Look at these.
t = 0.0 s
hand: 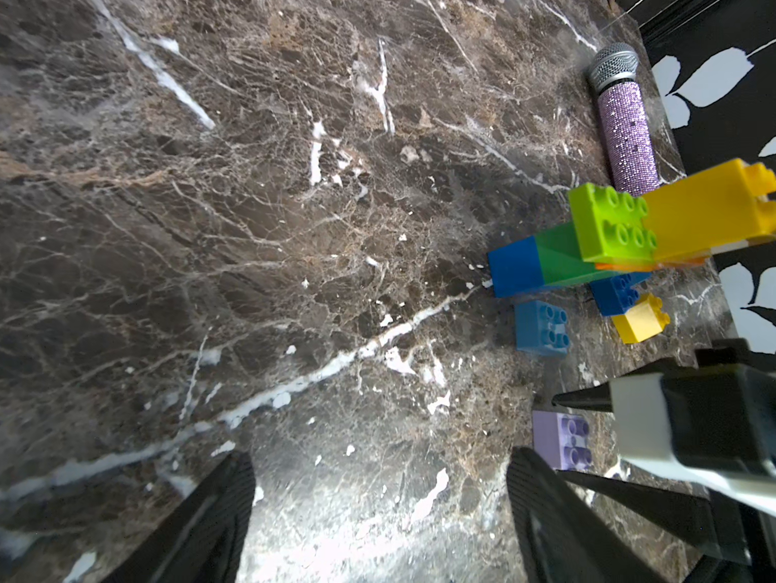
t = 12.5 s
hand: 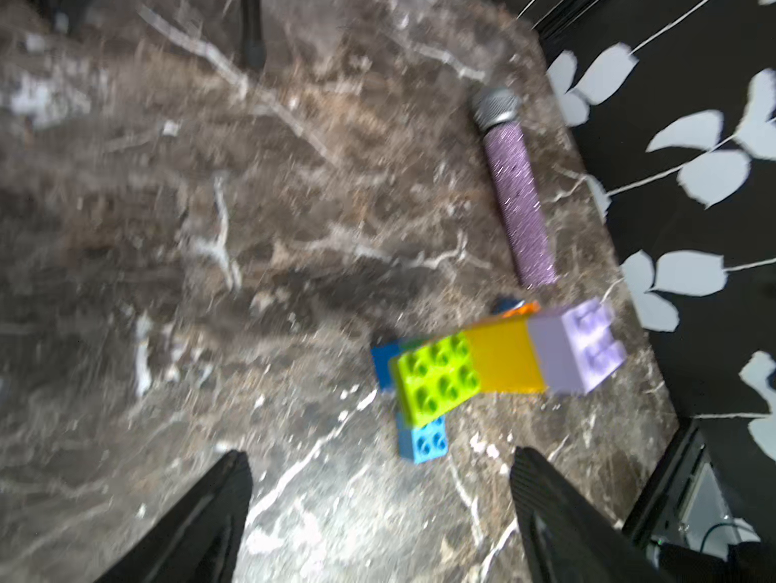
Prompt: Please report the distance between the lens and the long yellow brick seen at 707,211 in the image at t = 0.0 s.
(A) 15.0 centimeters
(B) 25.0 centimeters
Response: (A) 15.0 centimeters

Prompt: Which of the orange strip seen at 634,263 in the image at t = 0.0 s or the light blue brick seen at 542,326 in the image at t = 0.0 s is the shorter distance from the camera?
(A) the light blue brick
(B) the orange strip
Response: (B) the orange strip

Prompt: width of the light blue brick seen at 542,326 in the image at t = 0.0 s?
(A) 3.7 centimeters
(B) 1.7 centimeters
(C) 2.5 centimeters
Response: (A) 3.7 centimeters

